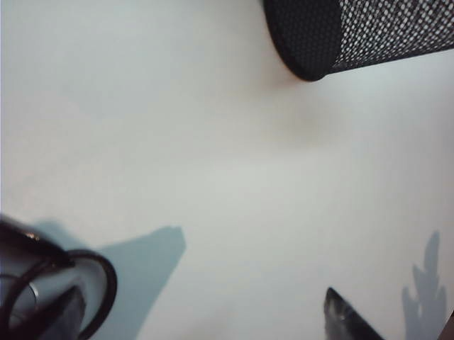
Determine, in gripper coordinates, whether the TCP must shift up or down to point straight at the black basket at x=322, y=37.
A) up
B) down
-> A) up
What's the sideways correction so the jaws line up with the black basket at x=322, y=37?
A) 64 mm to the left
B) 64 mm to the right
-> B) 64 mm to the right
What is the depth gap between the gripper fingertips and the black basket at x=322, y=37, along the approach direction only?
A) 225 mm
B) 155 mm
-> B) 155 mm
